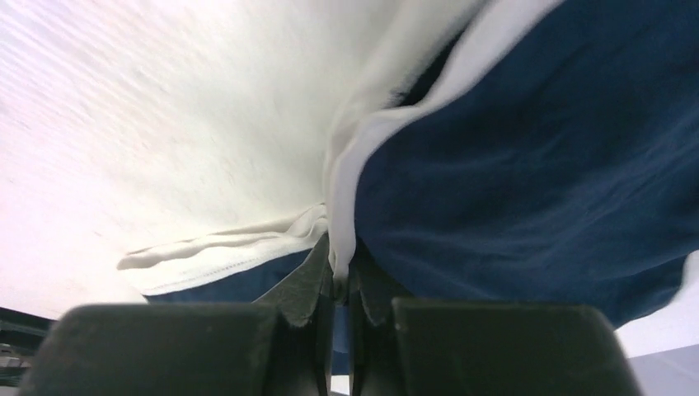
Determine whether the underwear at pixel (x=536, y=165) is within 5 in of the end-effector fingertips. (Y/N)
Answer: Y.
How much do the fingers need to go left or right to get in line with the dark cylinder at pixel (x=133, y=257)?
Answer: Dark cylinder not found.
